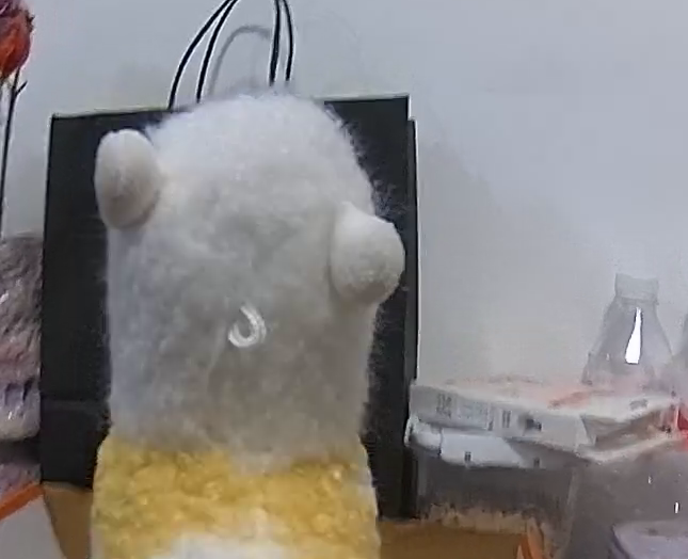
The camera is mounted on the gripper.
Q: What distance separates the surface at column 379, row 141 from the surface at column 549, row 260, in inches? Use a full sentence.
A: The surface at column 379, row 141 and the surface at column 549, row 260 sit about 7.0 inches from each other.
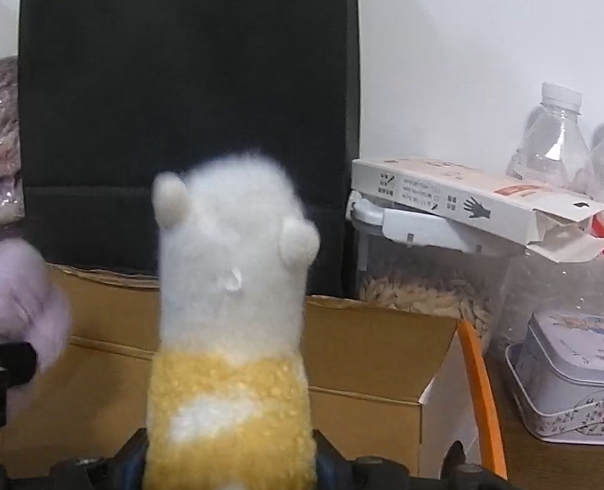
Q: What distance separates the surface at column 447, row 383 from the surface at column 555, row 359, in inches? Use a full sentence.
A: The surface at column 447, row 383 and the surface at column 555, row 359 sit about 3.0 inches from each other.
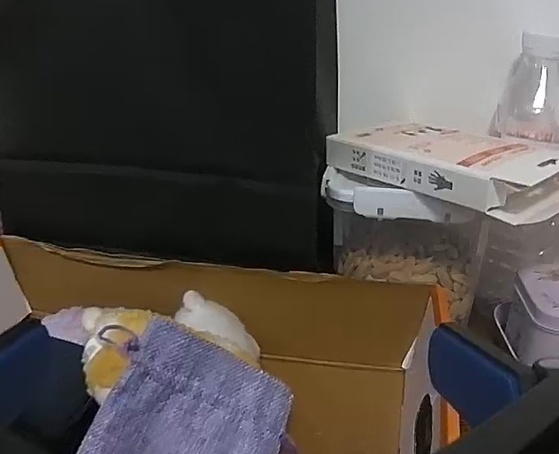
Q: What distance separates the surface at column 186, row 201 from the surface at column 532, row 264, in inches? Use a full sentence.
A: The surface at column 186, row 201 and the surface at column 532, row 264 sit about 10.1 inches from each other.
